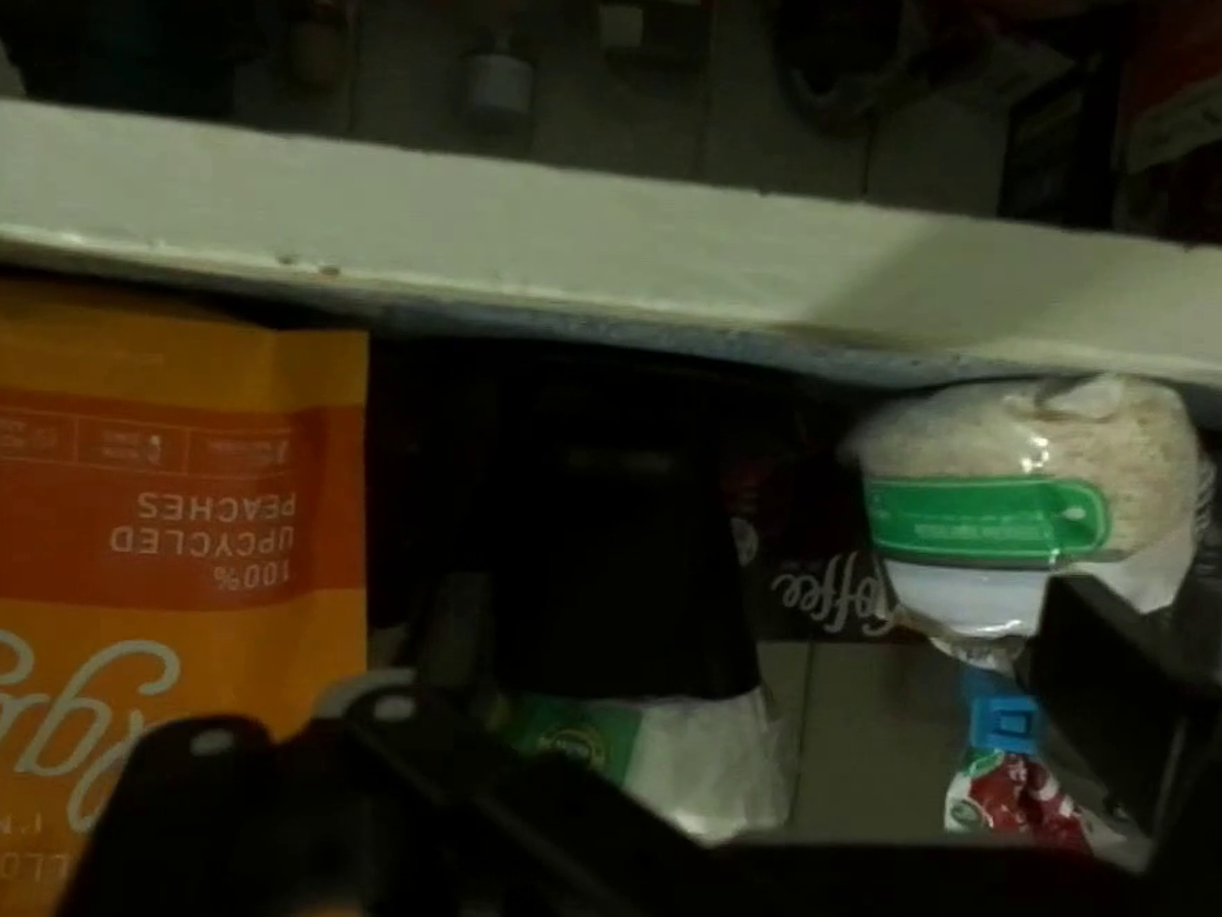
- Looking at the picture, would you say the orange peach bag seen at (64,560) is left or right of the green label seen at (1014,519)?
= left
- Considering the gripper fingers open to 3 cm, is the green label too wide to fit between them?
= Nope.
